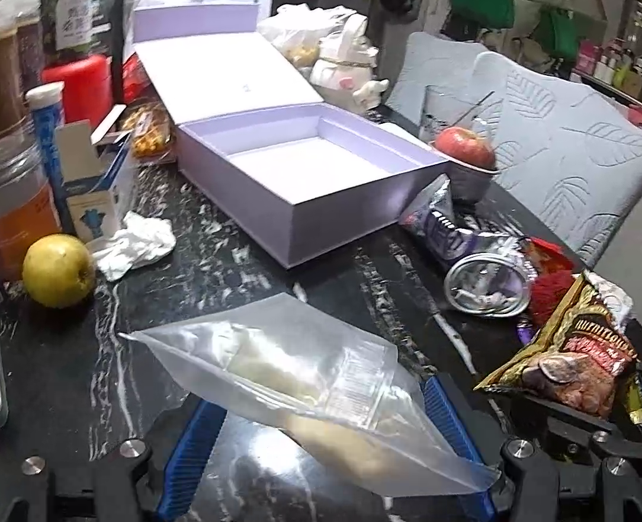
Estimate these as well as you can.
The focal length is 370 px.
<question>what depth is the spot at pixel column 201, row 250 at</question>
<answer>about 0.30 m</answer>
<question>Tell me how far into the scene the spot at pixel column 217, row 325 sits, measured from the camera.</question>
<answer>about 0.08 m</answer>
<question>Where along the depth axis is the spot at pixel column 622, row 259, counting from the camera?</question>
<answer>about 1.24 m</answer>
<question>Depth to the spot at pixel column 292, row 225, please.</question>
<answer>about 0.27 m</answer>
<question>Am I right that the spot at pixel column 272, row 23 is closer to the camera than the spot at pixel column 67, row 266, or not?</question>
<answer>nope</answer>
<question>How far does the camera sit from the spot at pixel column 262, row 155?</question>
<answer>about 0.45 m</answer>
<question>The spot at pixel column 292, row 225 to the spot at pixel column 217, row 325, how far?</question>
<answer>about 0.19 m</answer>
